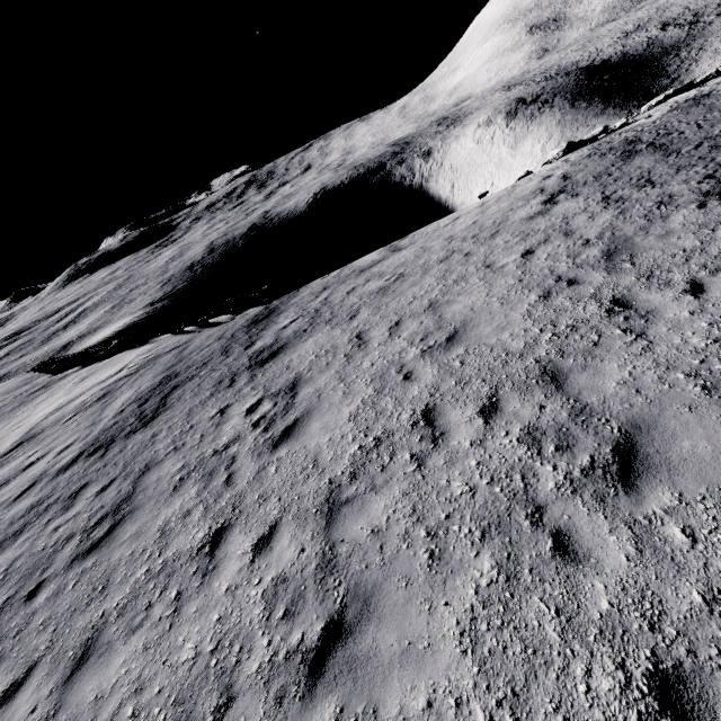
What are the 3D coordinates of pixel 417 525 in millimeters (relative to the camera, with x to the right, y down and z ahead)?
(751, 2178, 4758)

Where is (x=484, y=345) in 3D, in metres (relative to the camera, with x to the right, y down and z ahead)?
(2.50, -0.31, 7.25)

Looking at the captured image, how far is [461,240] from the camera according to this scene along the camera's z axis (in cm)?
1255

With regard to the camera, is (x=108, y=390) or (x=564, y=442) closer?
(x=564, y=442)

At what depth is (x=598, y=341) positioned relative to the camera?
6.05 m

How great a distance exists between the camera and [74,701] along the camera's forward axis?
474 cm

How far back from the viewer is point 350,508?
213 inches

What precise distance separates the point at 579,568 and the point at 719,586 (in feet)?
3.46

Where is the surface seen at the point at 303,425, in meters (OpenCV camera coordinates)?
(-1.20, 1.36, 7.59)

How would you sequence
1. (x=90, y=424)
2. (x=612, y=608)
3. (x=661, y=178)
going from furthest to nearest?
(x=90, y=424) → (x=661, y=178) → (x=612, y=608)

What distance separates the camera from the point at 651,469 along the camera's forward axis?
4141 millimetres

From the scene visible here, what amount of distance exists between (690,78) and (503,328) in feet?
270

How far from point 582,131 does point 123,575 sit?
260ft

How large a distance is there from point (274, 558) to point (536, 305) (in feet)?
22.4

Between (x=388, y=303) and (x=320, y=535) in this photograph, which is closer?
(x=320, y=535)

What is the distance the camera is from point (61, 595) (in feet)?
21.2

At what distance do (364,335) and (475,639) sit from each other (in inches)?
282

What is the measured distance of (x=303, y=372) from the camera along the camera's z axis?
373 inches

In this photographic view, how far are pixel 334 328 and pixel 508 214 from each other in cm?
752

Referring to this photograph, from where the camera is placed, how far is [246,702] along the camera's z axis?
154 inches

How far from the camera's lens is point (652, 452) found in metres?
4.29

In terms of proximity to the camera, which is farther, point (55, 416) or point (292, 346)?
point (55, 416)

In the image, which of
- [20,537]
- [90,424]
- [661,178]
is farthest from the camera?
[90,424]
